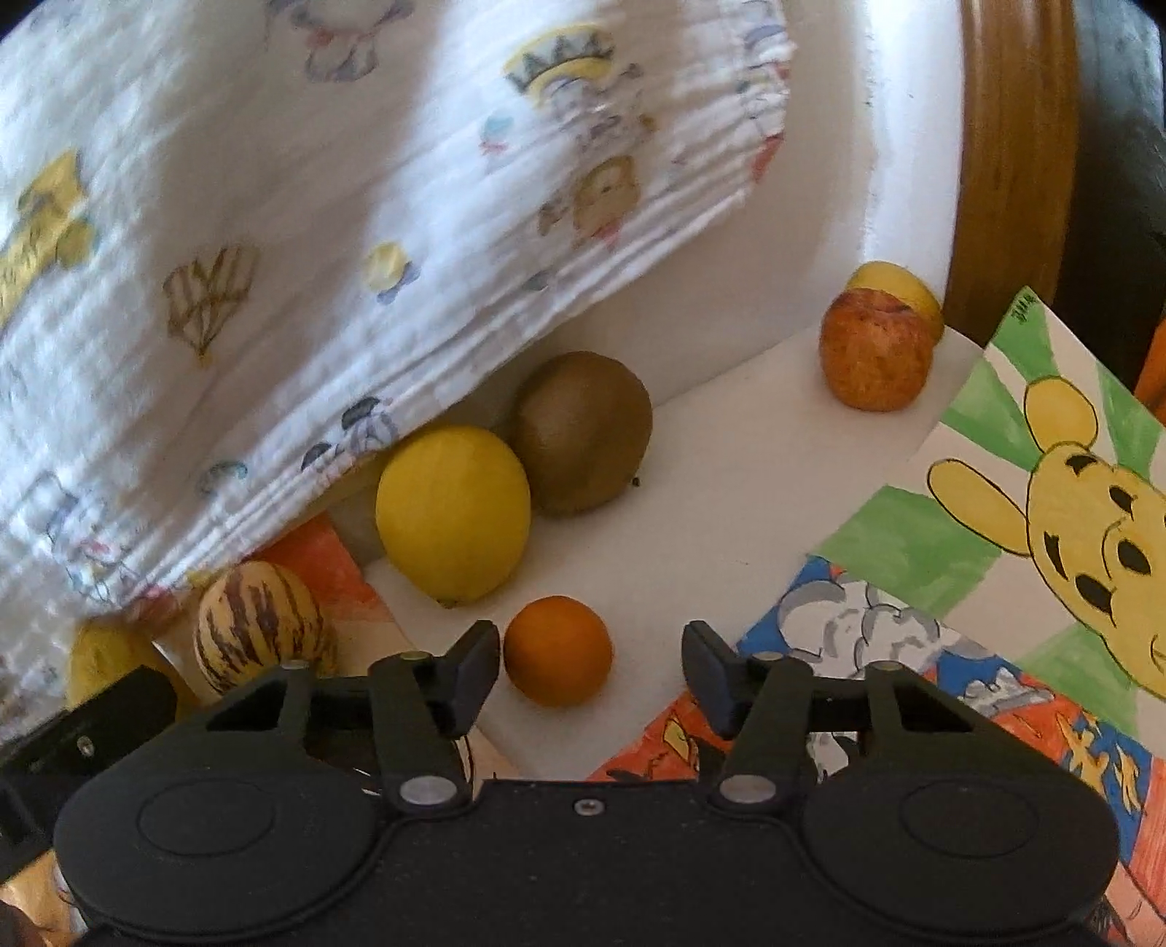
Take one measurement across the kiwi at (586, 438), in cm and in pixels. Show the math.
Real size: about 6.0 cm
Edge pixels: (554, 358), (611, 501)
Apparent size = sqrt((611 - 554)^2 + (501 - 358)^2) = 154 px
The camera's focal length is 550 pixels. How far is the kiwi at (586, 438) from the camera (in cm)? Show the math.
Depth = focal length * real size / apparent size = 550 * 6.0 / 154 = 21.4 cm
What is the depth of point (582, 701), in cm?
15.9
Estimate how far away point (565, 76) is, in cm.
12.4
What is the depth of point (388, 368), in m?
0.159
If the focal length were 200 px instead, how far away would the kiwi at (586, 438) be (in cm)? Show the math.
Depth = focal length * real size / apparent size = 200 * 6.0 / 154 = 7.8 cm
